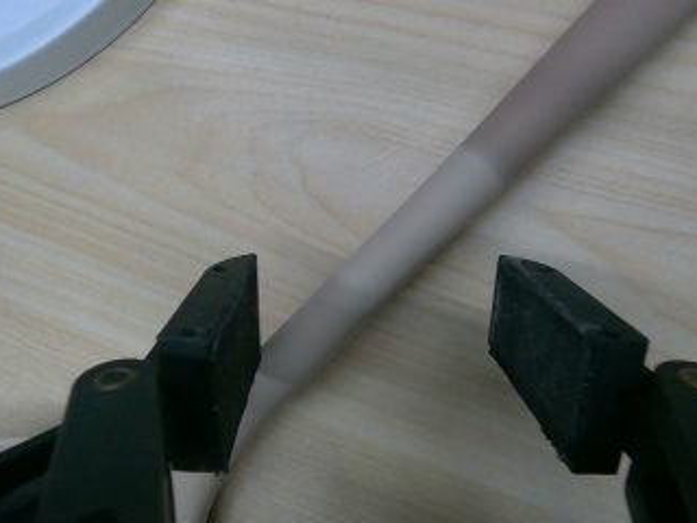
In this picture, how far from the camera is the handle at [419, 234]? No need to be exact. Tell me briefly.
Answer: The scene depth at the handle at [419, 234] is 12cm.
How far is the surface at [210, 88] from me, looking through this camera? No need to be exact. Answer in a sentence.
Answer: The z-distance from the camera to the surface at [210, 88] is 14cm.
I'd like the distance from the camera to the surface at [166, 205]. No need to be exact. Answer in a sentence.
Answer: The surface at [166, 205] has a depth from the camera of 14cm.
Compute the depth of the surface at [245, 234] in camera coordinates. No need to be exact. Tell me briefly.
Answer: The scene depth at the surface at [245, 234] is 13cm.
